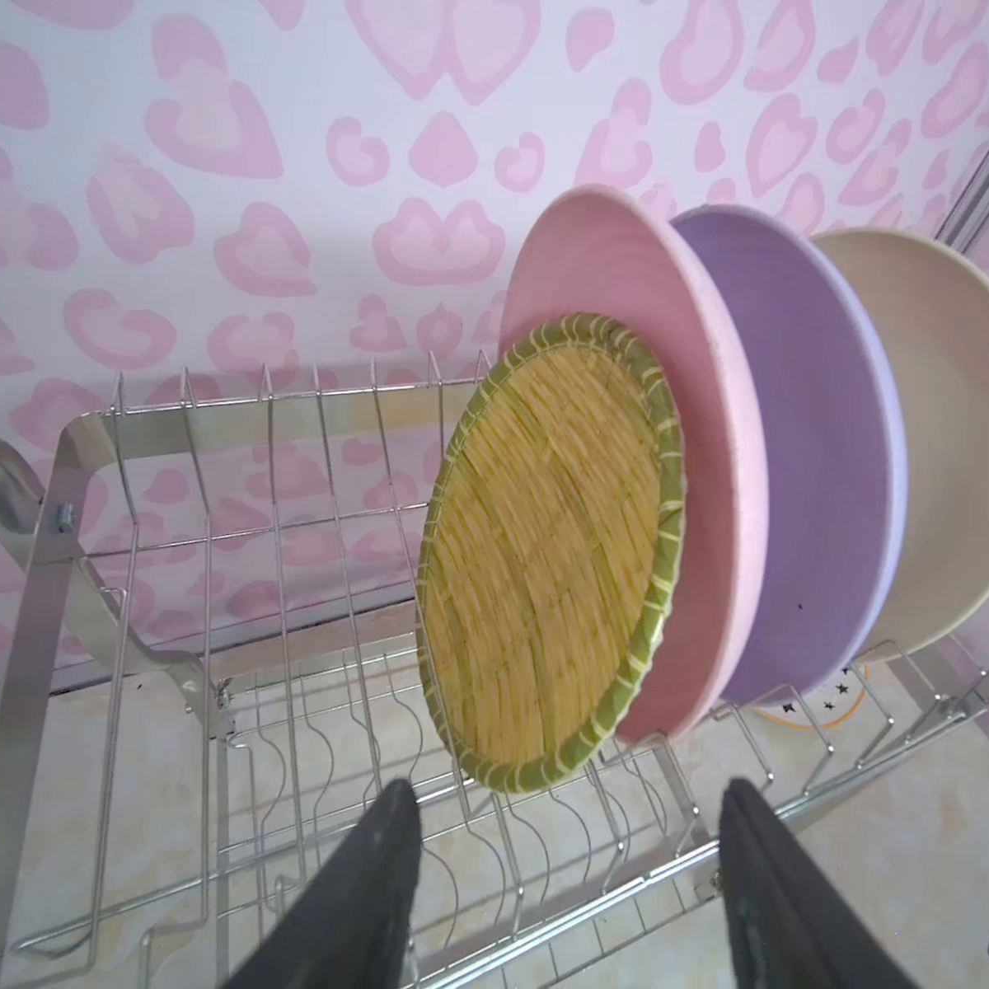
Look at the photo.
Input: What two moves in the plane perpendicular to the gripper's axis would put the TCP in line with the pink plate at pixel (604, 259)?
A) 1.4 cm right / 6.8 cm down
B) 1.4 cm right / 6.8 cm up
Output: B) 1.4 cm right / 6.8 cm up
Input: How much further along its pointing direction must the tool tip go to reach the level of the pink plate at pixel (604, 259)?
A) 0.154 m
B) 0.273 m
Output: A) 0.154 m
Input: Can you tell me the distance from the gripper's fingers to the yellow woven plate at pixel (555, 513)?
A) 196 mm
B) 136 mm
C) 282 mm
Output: B) 136 mm
